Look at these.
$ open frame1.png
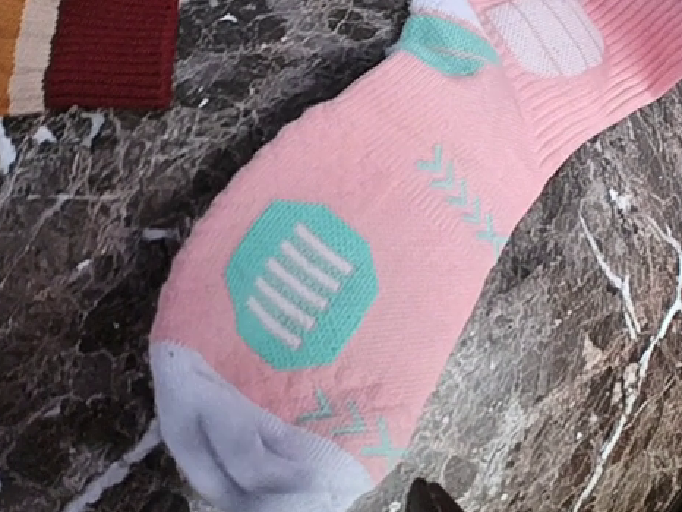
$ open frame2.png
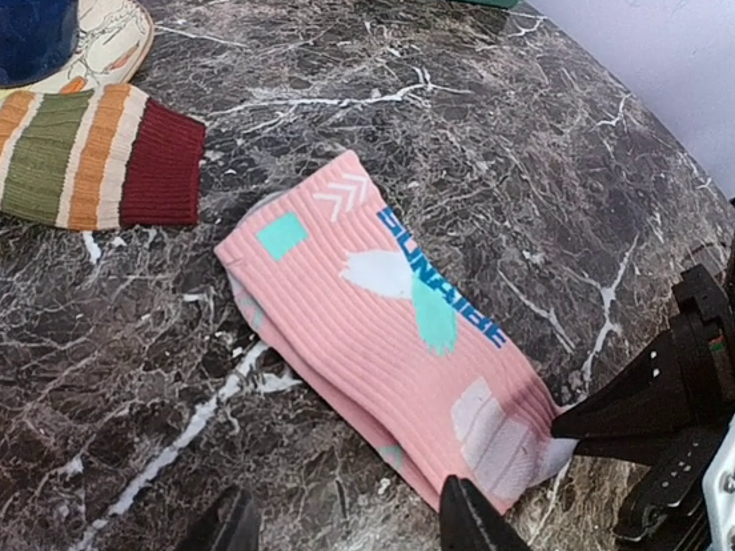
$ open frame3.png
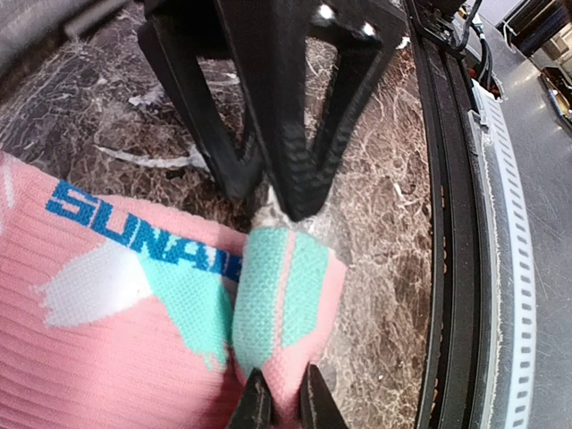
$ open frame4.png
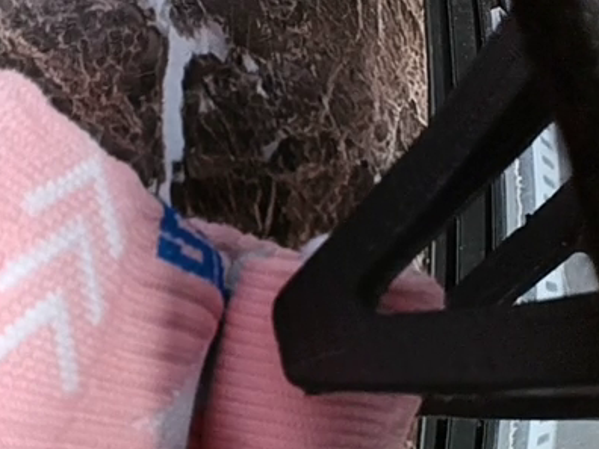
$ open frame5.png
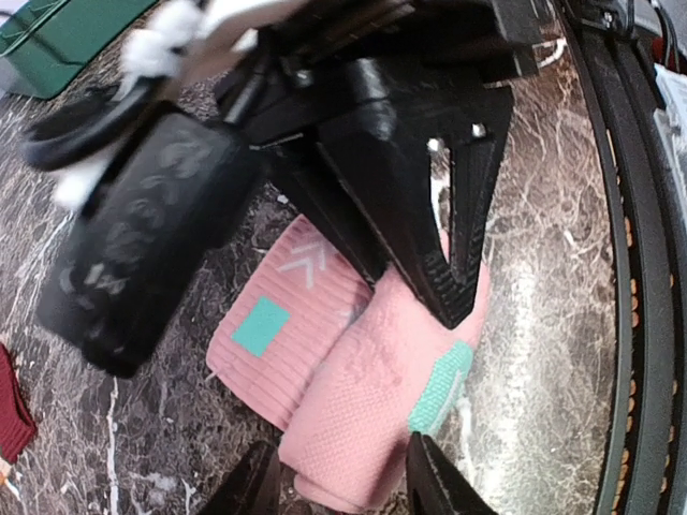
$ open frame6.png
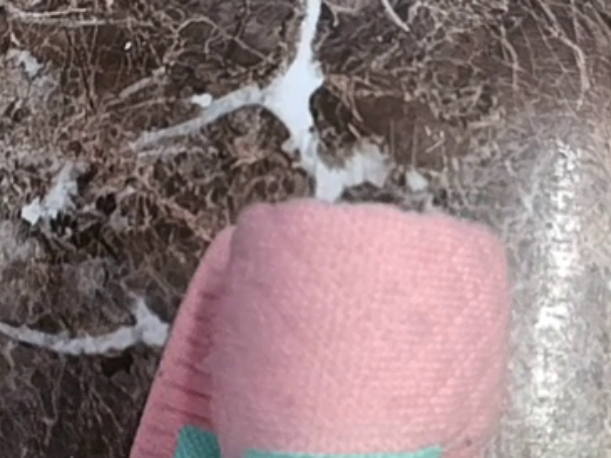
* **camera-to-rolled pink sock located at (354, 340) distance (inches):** 3
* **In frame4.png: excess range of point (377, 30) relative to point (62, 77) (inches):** 3
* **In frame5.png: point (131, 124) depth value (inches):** 2
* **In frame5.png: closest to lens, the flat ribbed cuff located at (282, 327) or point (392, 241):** point (392, 241)
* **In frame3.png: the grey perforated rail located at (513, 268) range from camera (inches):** 7
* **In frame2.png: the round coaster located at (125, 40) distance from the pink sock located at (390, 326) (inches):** 10
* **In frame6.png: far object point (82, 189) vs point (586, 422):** point (82, 189)
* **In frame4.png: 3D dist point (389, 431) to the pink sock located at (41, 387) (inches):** 2
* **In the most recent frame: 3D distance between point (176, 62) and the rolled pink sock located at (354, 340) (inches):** 4
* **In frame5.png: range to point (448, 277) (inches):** 4
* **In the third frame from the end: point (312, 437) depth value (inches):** 3
